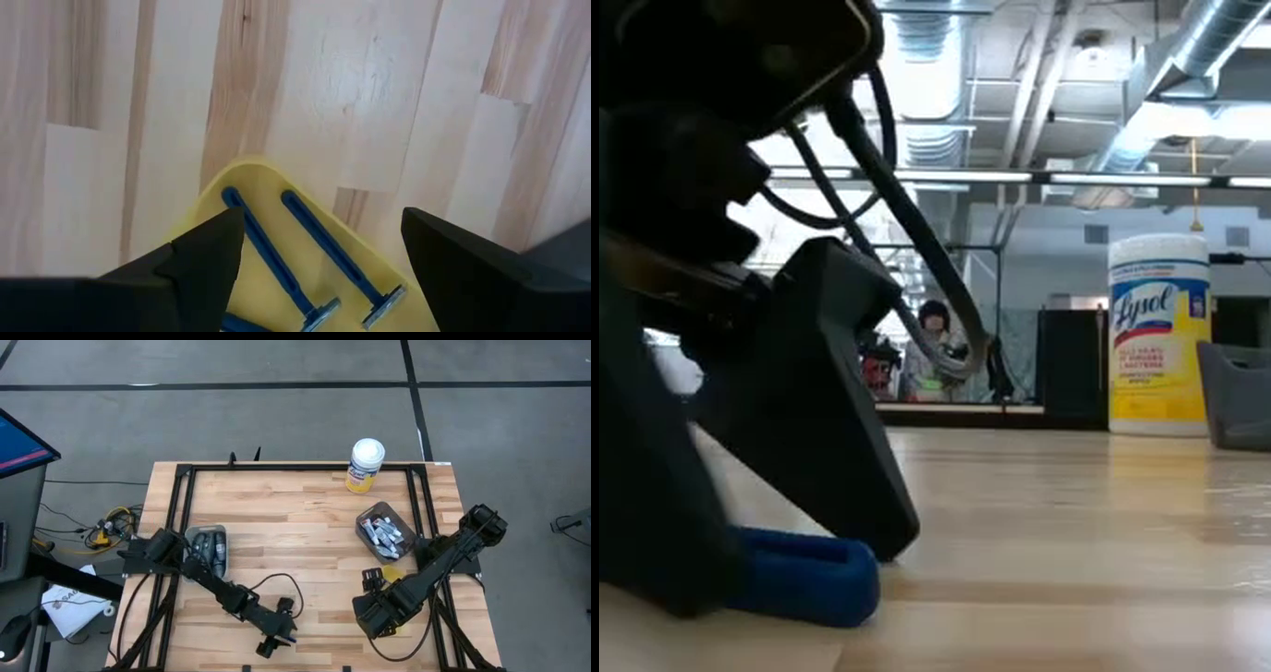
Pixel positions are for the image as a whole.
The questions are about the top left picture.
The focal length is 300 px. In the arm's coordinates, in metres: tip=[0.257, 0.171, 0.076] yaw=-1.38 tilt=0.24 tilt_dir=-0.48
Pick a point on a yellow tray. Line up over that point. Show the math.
Yellow tray: at (268, 199)
Where the gripper would land: (293, 172)
Gap right in the image: about -0.016 m
Gap up in the image: about -0.018 m
Image right, in the arm's axes = (cos(yaw), sin(yaw)) = (cos(-1.38), sin(-1.38)) = (0.190, -0.982)
Image up, in the arm's axes = (-sin(yaw), cos(yaw)) = (0.982, 0.190)
Move = gap right * image right + gap up * image up = -0.016 * (0.190, -0.982) + (-0.018) * (0.982, 0.190) = (-0.021, 0.012) m
New position = tip + move = (0.257, 0.171) + (-0.021, 0.012) = (0.236, 0.183) m
Length of the move = sqrt((-0.021)^2 + 0.012^2) = 0.024 m
Lined up before moving (within 0.02 m)? 0.024 >= 0.02, so no
